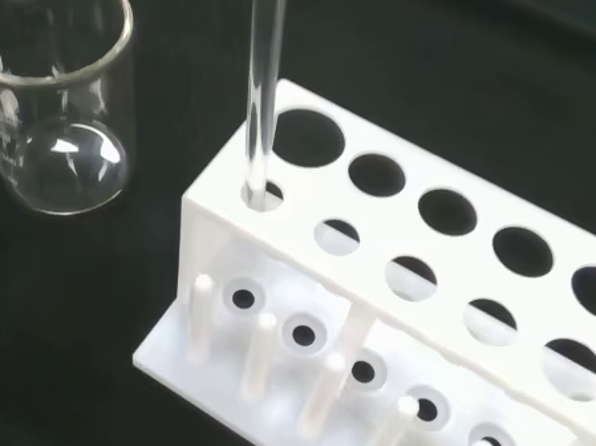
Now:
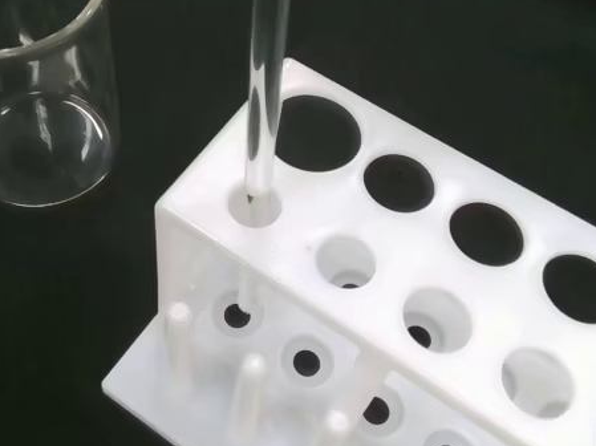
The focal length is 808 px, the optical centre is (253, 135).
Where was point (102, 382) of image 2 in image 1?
[133, 355]
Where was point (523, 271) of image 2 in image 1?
[478, 238]
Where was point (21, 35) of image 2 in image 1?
[55, 68]
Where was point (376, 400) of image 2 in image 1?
[362, 363]
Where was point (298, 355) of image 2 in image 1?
[296, 329]
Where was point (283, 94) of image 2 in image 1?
[278, 108]
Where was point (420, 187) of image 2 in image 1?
[394, 178]
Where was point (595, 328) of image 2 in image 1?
[534, 280]
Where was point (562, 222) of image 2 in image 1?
[507, 201]
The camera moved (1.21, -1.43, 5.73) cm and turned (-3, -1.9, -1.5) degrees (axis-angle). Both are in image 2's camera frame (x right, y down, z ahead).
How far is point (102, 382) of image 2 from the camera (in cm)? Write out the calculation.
In image 1: (133, 355)
Lens distortion: small
Without the rotation = (133, 355) rotated by (3, 1.9, 1.5) degrees = (157, 306)
Disparity in y = 306 − 382 = -76 px
Pixels from centre = 306 − 135 = 171 px
Depth = (focal length × move down − pixels from centre × move ahead) / disparity = (808 × (-1.43) − 171 × 5.73) / (-76) = (-1155.44 − 979.83) / (-76) = -2135.27 / (-76) = 28.1 cm
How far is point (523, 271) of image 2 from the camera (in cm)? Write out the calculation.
In image 1: (478, 238)
Lens distortion: small
Without the rotation = (478, 238) rotated by (3, 1.9, 1.5) degrees = (504, 202)
Disparity in y = 202 − 271 = -69 px
Pixels from centre = 202 − 135 = 67 px
Depth = (focal length × move down − pixels from centre × move ahead) / disparity = (808 × (-1.43) − 67 × 5.73) / (-69) = (-1155.44 − 383.91) / (-69) = -1539.35 / (-69) = 22.3 cm
